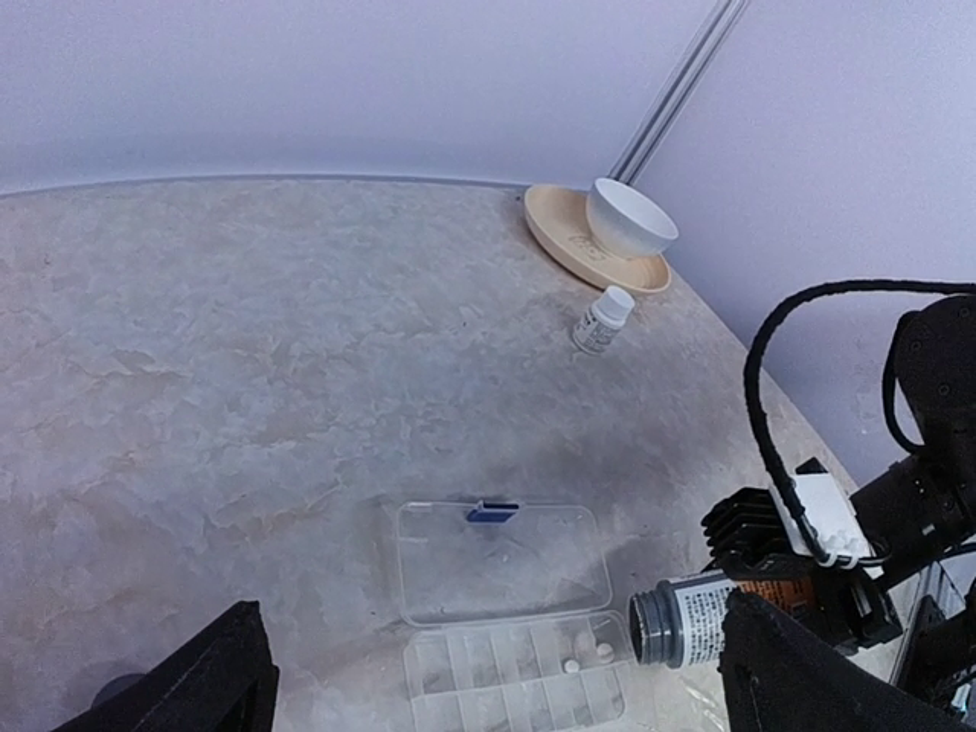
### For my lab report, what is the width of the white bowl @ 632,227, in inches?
Roughly 4.3 in.

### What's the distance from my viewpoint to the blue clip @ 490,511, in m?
Roughly 0.307 m.

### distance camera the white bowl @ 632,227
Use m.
Roughly 0.576 m.

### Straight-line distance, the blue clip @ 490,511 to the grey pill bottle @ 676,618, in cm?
Roughly 12.2 cm.

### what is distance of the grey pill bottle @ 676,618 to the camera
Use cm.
Roughly 24.3 cm.

